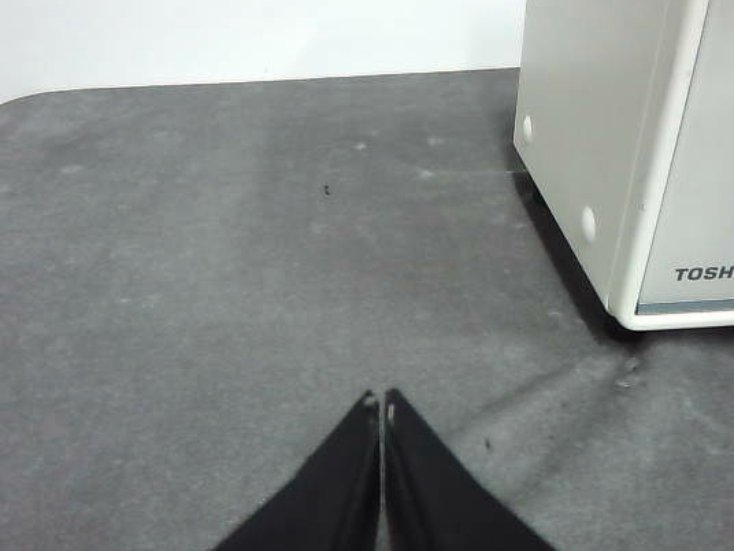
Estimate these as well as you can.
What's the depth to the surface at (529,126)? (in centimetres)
39.9 centimetres.
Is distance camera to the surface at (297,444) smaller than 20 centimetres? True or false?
False.
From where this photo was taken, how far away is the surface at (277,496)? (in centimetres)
8.2 centimetres.
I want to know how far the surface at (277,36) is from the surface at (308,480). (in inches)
25.4 inches.
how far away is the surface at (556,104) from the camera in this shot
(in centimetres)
33.9 centimetres.
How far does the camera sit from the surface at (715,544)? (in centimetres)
22.0 centimetres.
